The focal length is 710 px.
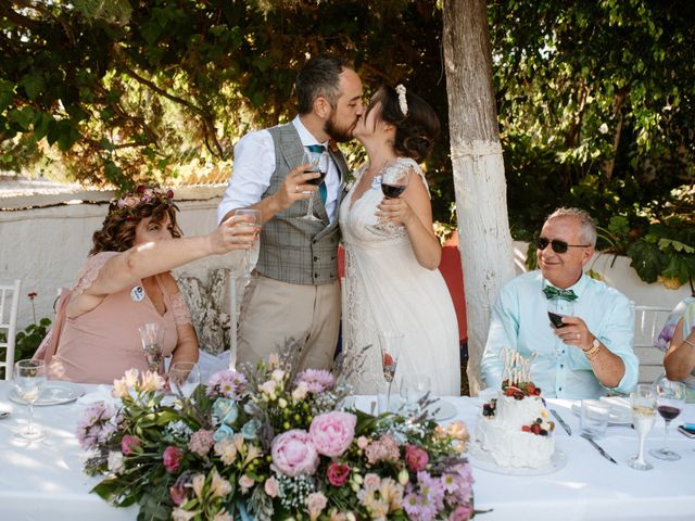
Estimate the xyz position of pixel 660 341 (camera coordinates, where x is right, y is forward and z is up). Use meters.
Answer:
(1.35, 3.07, -0.35)

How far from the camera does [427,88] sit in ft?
19.7

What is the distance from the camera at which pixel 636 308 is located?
11.0 ft

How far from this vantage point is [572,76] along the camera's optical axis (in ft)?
18.8

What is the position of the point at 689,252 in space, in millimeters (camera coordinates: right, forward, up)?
(2463, 5137, 59)

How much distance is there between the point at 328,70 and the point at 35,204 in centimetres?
367

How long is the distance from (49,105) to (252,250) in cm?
218

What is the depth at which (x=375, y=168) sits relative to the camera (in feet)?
9.45

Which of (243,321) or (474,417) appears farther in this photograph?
(243,321)

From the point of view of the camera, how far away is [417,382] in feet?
5.73

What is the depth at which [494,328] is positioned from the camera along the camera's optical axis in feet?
9.70

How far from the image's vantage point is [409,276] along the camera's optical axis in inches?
112

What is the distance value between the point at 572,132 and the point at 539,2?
2.94m

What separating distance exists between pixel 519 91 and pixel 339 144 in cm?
179

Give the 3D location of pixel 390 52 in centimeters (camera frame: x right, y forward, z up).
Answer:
(32, 537, 157)

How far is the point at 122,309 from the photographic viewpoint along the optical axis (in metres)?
2.84

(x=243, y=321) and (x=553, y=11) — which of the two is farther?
(x=553, y=11)

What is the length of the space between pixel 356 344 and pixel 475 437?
3.45 feet

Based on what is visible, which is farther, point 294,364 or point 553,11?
point 553,11

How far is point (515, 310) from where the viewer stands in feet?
9.58

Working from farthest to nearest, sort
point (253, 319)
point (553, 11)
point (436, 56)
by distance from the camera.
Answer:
point (436, 56)
point (553, 11)
point (253, 319)

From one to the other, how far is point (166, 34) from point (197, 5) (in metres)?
0.44

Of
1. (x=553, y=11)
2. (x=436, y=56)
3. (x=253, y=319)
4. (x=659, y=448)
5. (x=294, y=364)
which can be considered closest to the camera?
(x=294, y=364)
